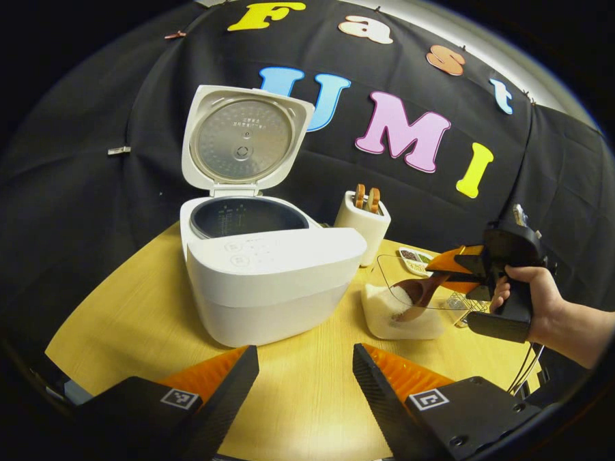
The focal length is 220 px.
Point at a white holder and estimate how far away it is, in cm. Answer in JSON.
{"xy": [370, 222], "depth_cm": 49.1}
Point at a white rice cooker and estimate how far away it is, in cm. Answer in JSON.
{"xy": [272, 264], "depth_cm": 20.6}
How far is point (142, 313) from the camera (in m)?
0.28
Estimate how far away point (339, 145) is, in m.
0.64
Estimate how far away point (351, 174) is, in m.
0.69
